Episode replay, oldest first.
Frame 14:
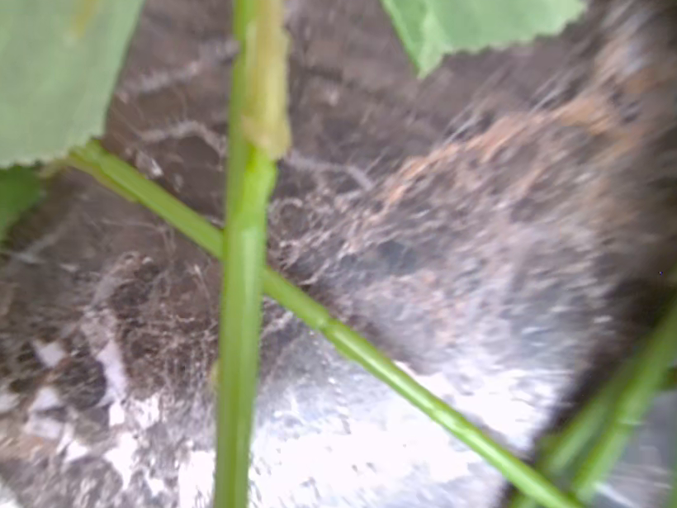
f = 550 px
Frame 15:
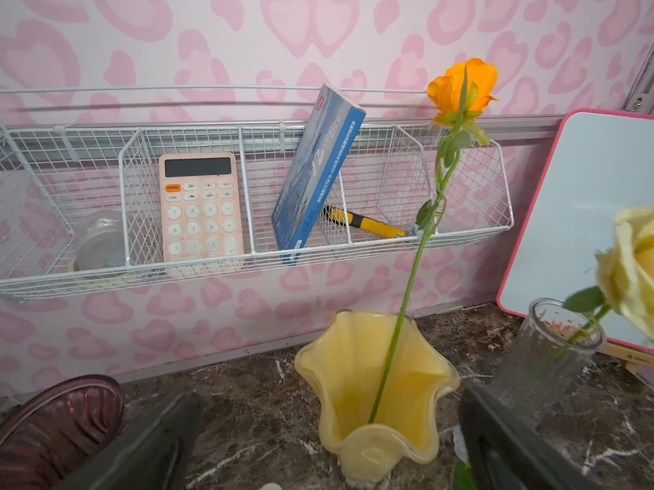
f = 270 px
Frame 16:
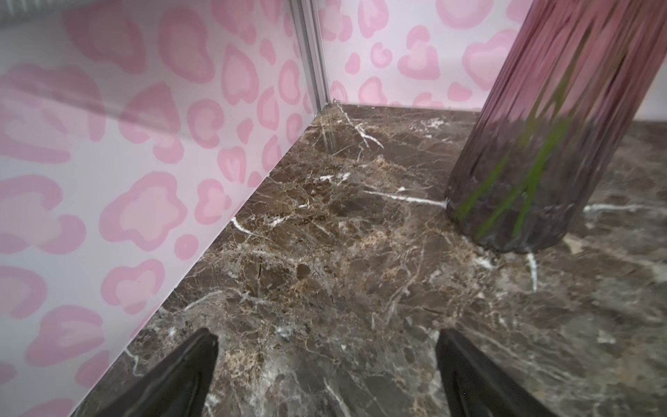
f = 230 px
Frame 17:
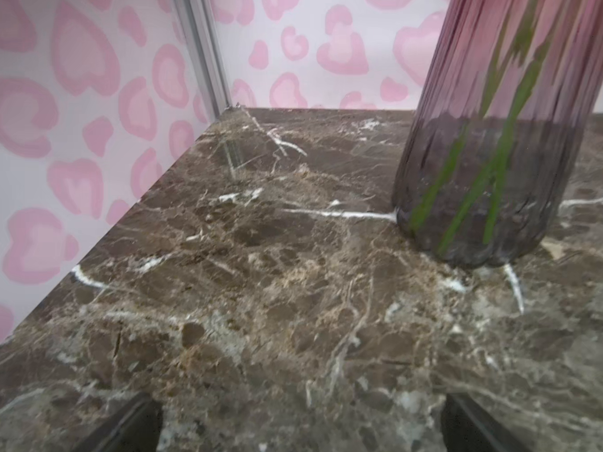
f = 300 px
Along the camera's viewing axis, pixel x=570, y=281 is 19.2 centimeters out.
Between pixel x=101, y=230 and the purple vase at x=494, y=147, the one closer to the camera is the purple vase at x=494, y=147.
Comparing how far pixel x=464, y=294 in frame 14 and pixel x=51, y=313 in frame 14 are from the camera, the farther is pixel x=464, y=294 in frame 14.
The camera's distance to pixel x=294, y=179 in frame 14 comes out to 12.6 centimeters.
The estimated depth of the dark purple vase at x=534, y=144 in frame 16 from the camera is 15.2 centimeters.
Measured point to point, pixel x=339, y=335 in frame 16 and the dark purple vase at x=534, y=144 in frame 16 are 19.6 centimeters apart.
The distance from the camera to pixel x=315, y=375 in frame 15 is 24.7 centimeters.
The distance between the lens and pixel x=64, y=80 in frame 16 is 19.5 centimeters.
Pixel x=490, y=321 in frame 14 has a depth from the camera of 14.2 centimeters.
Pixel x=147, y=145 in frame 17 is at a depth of 37.6 centimeters.
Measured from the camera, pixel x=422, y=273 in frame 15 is 60.3 centimeters away.
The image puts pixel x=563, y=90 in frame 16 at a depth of 13.0 centimeters.
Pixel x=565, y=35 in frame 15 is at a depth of 42.5 centimeters.
